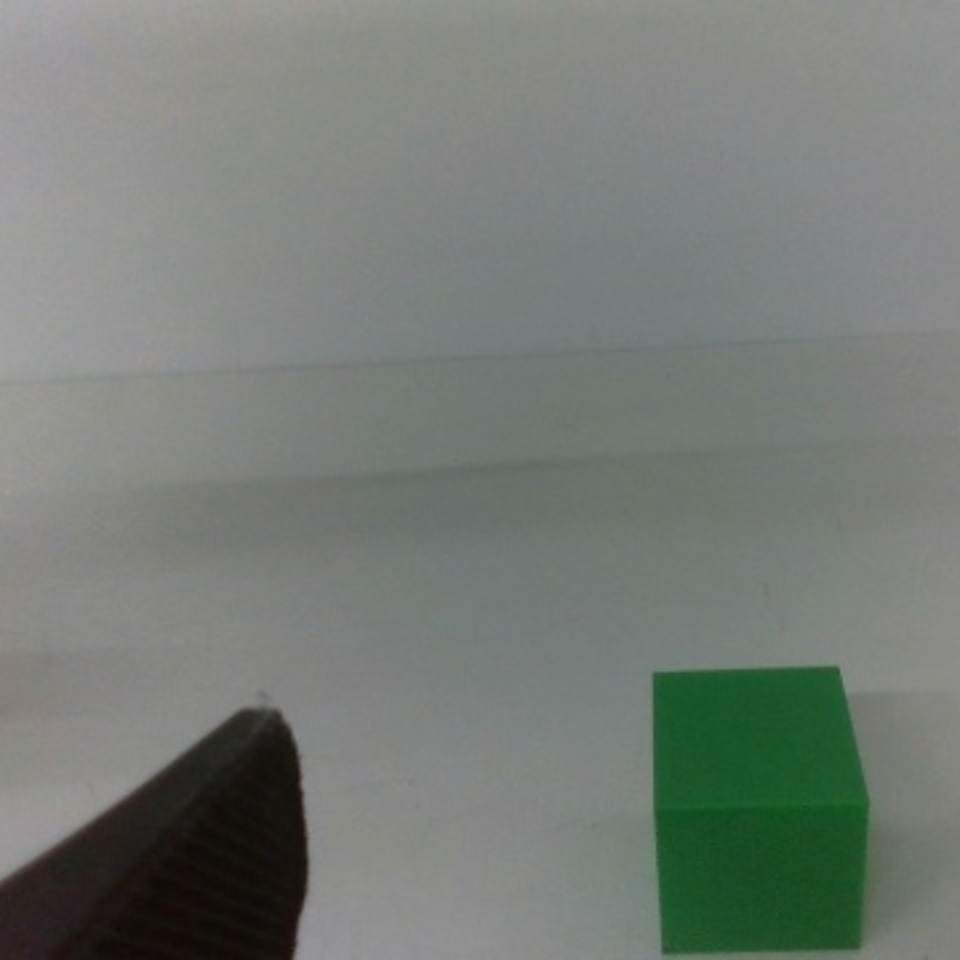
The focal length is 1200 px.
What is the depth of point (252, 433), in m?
0.583
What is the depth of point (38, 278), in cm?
62.7
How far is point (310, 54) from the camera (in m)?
0.576
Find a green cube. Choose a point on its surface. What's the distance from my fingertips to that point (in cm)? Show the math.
Where the fingertips would meet: pixel (670, 798), depth ~ 11.9 cm
Green cube: pixel (756, 806), depth ~ 28.5 cm
Ahead = object depth - fingertip depth = 28.5 - 11.9 = 16.6 cm
Right of the fingertips ~ 2.9 cm
Down from the fingertips ~ 4.6 cm
Straight-line distance = sqrt(ahead**2 + right**2 + down**2) = sqrt(16.6**2 + 2.9**2 + 4.6**2) = 17.5 cm
